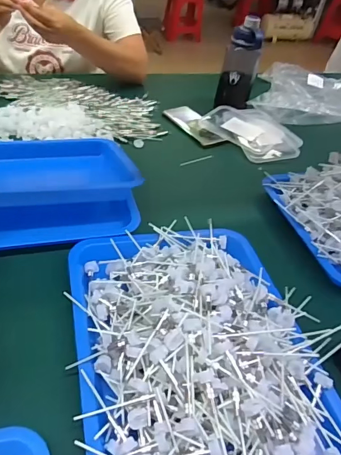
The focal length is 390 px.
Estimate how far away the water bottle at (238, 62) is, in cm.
91.7
